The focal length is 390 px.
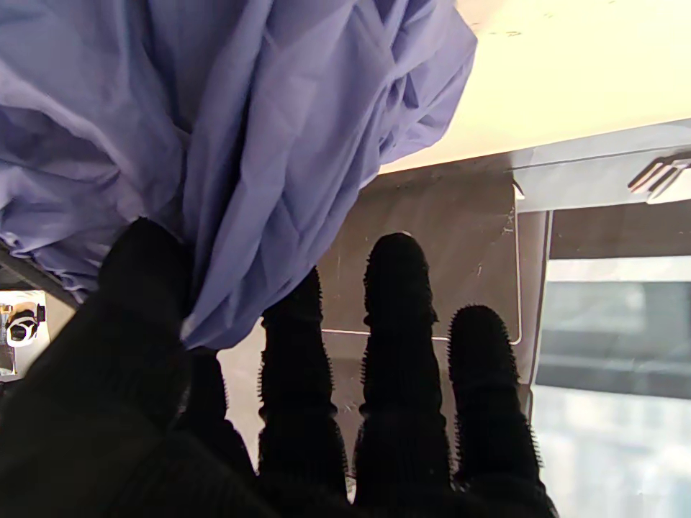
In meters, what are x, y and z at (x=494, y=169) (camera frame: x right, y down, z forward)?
(0.182, -0.109, 0.487)

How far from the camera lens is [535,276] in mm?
453

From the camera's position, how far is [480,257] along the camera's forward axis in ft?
1.595

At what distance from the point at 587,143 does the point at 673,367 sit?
24.4 cm

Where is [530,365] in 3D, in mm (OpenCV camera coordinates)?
(209, 121, 446)

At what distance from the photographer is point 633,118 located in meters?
0.381

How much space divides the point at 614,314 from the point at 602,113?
0.201 m

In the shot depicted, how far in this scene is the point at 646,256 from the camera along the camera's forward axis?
0.407 m

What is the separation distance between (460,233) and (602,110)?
0.192m

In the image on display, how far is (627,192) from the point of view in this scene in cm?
42.0

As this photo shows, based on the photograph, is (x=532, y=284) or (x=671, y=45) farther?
(x=532, y=284)

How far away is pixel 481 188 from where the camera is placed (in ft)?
1.615

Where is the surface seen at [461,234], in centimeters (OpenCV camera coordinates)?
(14.6, -3.1, 50.1)

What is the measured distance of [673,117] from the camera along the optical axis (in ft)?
1.245

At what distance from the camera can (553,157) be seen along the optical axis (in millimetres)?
455

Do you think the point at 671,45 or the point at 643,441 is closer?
the point at 671,45

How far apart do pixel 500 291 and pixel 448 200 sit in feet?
0.437

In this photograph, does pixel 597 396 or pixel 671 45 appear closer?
pixel 671 45

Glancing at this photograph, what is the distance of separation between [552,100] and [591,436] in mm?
339

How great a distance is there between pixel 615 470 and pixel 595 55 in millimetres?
389

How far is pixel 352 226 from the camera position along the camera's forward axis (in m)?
0.594
